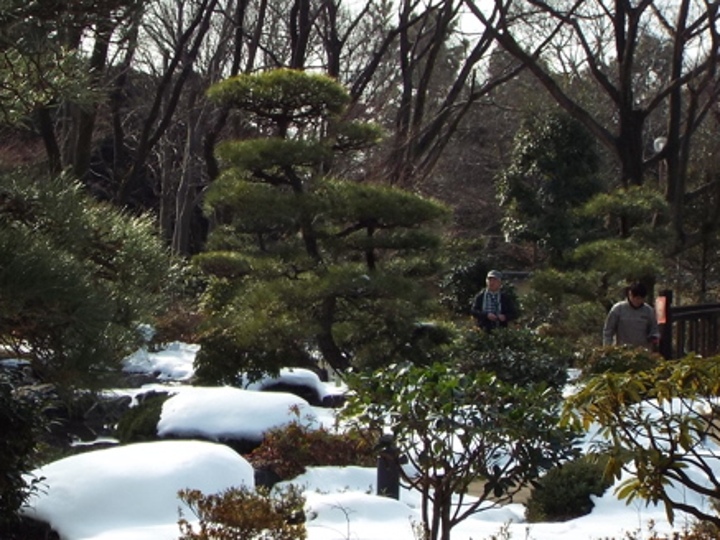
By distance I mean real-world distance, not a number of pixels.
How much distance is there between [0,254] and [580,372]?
12765 millimetres

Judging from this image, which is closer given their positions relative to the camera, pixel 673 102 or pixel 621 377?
pixel 621 377

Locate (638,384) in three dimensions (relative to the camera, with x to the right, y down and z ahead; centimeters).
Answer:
(125, 51, 626)

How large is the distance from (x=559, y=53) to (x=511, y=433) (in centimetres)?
2532

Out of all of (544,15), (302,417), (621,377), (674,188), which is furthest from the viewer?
(544,15)

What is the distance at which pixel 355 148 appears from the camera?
17.4 meters

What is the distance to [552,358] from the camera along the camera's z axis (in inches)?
587

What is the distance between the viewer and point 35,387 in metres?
6.48

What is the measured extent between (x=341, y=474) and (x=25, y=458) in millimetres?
5559

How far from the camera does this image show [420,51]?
29389 millimetres

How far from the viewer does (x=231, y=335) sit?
1663 cm

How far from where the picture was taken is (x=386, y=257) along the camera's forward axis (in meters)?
18.0

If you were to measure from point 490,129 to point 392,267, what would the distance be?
25.2 metres

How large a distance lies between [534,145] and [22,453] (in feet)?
73.7

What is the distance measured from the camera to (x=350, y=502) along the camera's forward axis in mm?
10195

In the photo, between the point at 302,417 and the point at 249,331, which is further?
the point at 249,331

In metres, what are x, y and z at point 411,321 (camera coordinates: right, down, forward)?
(0.62, 0.63, 16.80)

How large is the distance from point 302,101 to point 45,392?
10.6 metres

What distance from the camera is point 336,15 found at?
1092 inches

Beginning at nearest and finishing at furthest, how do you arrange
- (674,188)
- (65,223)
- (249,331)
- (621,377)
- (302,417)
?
(65,223)
(621,377)
(302,417)
(249,331)
(674,188)

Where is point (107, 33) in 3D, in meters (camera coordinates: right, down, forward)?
(-1.08, -1.01, 5.69)

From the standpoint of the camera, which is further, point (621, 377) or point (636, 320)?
point (636, 320)

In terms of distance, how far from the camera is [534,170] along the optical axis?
2790 centimetres
